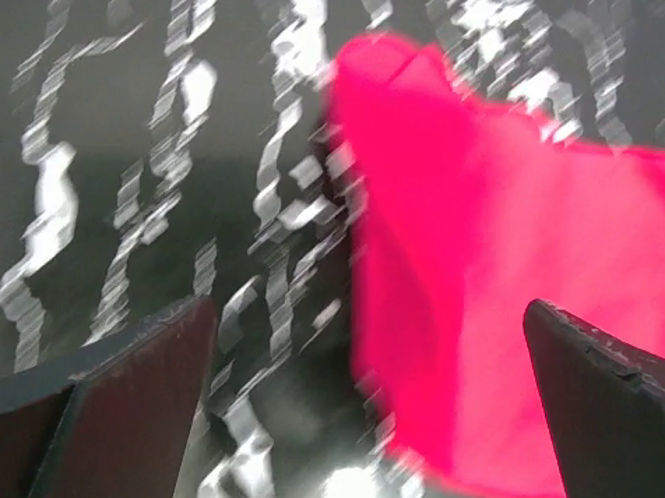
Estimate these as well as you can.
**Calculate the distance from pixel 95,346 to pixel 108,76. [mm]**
188 millimeters

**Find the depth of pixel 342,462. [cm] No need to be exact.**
23 centimeters

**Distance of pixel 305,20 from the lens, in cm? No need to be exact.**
28 centimeters

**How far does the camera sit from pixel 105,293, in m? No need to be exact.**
0.24 meters

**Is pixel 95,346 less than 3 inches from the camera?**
No

